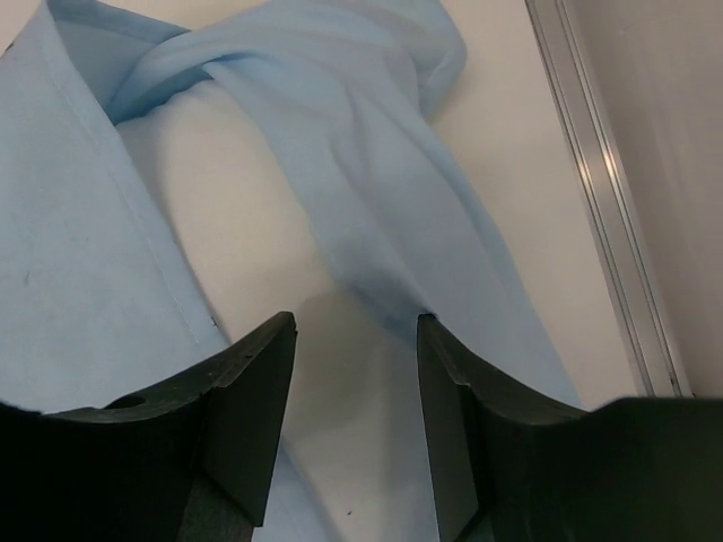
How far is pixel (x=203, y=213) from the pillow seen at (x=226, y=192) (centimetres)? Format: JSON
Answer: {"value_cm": 1.2}
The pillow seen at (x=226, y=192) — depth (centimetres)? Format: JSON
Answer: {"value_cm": 16.6}
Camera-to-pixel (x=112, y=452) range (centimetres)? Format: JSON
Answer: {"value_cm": 4.8}
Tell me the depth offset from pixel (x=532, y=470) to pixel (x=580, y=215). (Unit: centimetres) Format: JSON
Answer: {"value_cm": 34.2}
